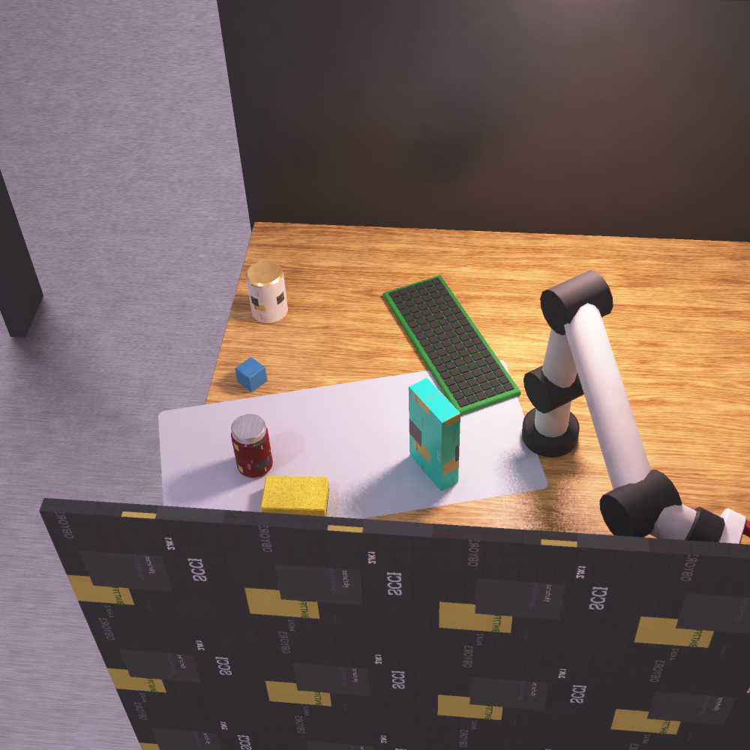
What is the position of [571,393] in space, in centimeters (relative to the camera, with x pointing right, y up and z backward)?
(33.5, -3.1, -192.4)

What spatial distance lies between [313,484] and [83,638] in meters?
0.854

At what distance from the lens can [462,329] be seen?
7.313 ft

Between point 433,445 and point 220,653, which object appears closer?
point 220,653

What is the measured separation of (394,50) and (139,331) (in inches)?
51.70

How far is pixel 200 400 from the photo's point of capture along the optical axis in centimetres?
296.3

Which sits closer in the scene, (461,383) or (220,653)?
(220,653)

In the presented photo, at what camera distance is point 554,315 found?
5.817 feet

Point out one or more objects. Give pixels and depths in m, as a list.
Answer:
- sponge [295, 495]: 1.947 m
- can [267, 292]: 2.216 m

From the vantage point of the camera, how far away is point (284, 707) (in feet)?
5.621

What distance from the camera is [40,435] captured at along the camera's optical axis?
2901 mm

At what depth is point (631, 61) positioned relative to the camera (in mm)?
2115

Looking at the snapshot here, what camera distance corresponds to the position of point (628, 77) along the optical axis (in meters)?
2.142

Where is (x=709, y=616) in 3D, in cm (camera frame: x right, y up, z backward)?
(41.7, -30.0, -140.2)

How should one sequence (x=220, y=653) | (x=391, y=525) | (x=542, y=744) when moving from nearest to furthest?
(x=391, y=525) < (x=220, y=653) < (x=542, y=744)

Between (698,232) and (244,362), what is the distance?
100.7 cm

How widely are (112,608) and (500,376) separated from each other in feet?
2.966

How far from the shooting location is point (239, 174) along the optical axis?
11.864 ft
